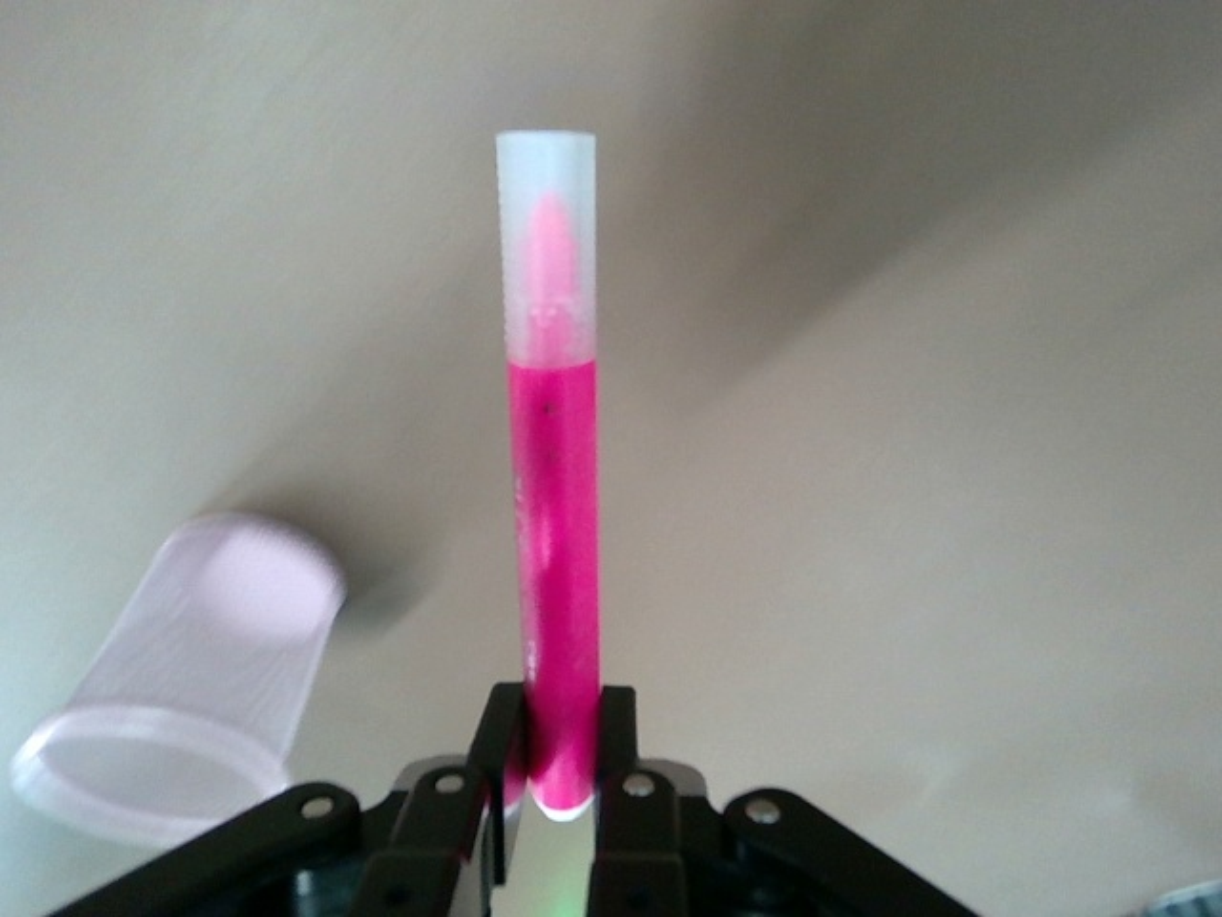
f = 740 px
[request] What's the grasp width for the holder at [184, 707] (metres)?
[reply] About 0.085 m.
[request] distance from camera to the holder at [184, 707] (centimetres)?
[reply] About 25.7 cm.
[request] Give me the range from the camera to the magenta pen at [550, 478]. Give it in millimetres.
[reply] About 126 mm.
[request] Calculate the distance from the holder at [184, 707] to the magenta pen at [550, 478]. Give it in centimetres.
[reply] About 20.9 cm.
